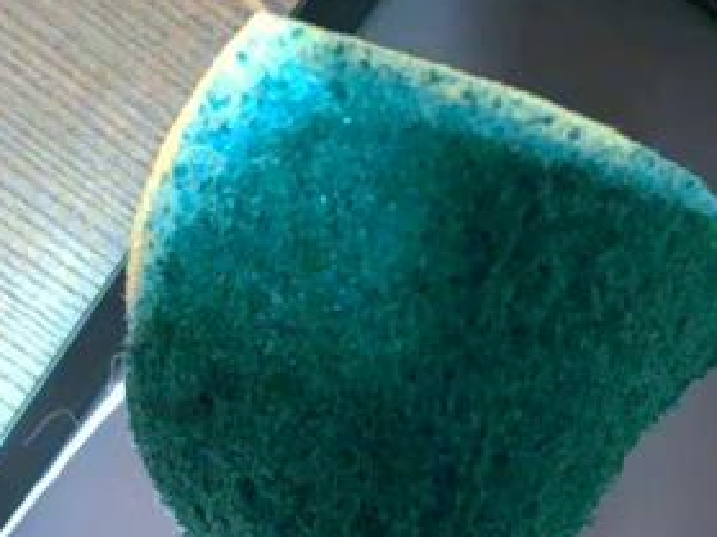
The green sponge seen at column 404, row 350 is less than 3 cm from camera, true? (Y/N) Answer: N
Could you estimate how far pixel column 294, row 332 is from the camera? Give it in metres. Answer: 0.064 m
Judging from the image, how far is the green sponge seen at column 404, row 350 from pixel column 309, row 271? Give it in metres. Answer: 0.009 m
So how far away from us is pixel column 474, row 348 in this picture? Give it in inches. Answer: 2.5 in
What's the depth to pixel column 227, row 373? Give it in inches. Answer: 2.5 in
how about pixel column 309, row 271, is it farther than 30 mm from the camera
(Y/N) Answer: Y
